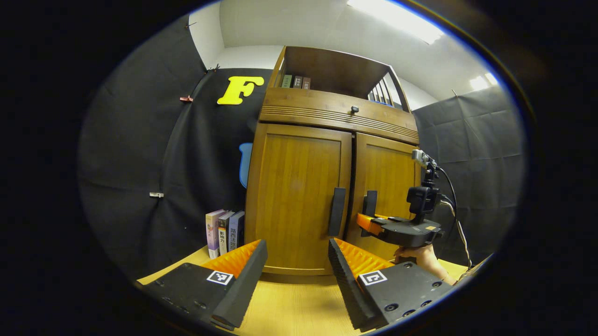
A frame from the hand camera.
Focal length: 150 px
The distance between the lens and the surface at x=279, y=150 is 410 mm.
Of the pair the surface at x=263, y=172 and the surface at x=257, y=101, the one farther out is the surface at x=257, y=101.
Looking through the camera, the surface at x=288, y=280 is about 421 mm away.
